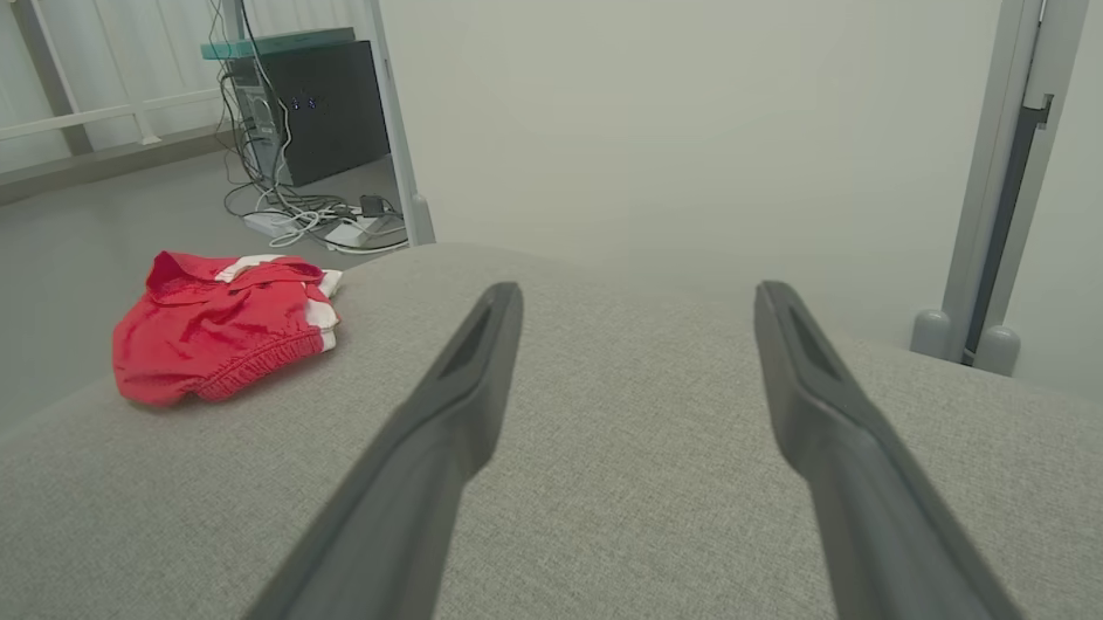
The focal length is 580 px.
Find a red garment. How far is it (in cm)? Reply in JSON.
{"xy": [219, 328], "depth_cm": 41.7}
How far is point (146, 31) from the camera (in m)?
2.389
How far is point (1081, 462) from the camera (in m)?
0.307
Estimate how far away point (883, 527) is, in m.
0.063
